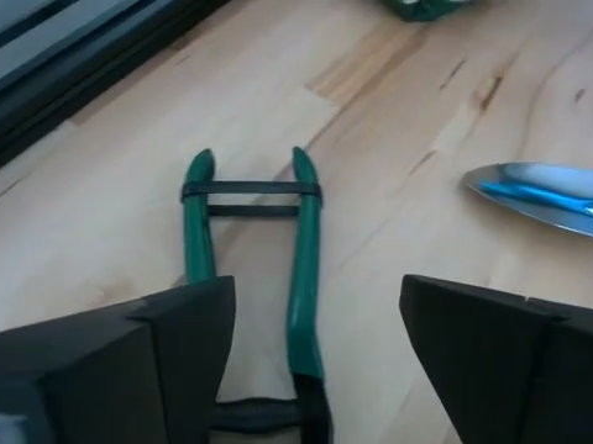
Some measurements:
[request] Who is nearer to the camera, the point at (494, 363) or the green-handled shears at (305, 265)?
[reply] The point at (494, 363)
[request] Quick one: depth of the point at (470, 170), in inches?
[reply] 6.9 inches
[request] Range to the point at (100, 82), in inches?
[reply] 7.3 inches
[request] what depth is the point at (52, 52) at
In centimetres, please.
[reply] 17.7 centimetres
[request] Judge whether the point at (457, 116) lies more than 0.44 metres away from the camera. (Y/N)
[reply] N
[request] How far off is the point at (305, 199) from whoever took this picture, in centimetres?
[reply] 14.8 centimetres
